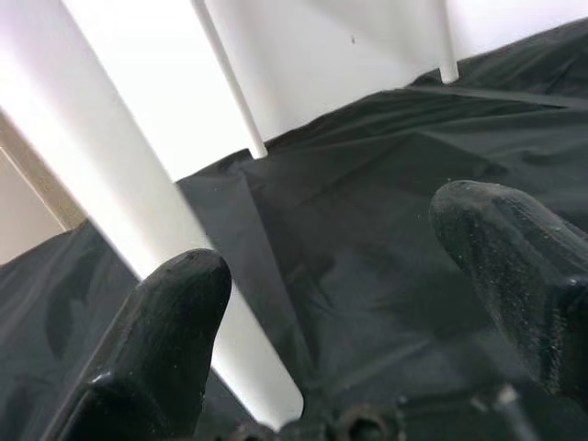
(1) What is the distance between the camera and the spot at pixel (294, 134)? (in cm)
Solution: 61.4 centimetres
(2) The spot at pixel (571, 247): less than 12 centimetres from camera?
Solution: Yes
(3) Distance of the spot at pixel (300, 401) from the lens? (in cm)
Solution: 19.1 centimetres
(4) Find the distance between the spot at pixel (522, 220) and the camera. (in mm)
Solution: 71 millimetres
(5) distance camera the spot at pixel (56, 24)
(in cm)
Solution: 10.6 centimetres
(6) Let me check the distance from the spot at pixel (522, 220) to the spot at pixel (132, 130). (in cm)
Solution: 11.5 centimetres
